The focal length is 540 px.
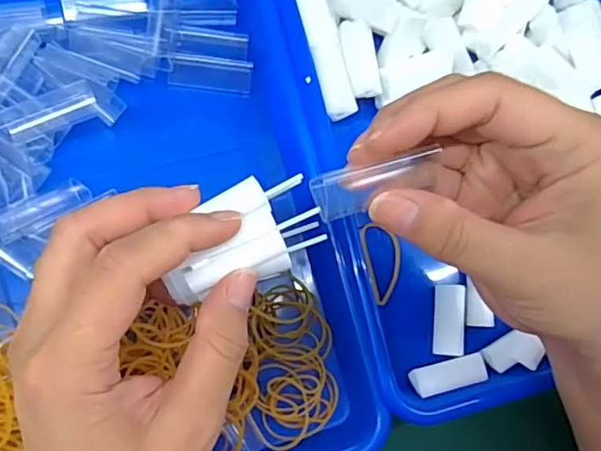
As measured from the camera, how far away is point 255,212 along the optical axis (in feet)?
0.760

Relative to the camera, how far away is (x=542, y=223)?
226mm

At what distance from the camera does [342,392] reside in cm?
34.1

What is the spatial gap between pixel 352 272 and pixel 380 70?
0.133m

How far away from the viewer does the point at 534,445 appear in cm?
35.0

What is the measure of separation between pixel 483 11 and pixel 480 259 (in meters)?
0.224

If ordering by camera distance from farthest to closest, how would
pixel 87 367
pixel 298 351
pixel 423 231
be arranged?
1. pixel 298 351
2. pixel 423 231
3. pixel 87 367

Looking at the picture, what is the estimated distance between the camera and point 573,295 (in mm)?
222

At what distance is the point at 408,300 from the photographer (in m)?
0.355

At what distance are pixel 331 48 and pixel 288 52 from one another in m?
0.028

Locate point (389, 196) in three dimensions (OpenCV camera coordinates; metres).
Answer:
(0.035, -0.011, 0.218)

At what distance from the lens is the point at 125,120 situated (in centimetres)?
34.7

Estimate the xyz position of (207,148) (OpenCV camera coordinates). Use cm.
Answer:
(-6.2, -5.0, 36.0)

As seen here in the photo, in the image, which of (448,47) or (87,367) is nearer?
(87,367)

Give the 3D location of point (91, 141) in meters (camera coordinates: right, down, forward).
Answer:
(-0.132, -0.052, 0.339)

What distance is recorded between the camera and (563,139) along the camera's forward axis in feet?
0.700

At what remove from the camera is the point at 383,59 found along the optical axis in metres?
0.363

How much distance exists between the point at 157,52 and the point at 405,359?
0.252m

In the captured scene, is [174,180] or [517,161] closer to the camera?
[517,161]

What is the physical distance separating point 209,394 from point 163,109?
211mm

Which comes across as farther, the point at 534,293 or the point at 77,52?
the point at 77,52

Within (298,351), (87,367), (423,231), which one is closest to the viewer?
(87,367)

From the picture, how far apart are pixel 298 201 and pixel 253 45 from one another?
0.106 m
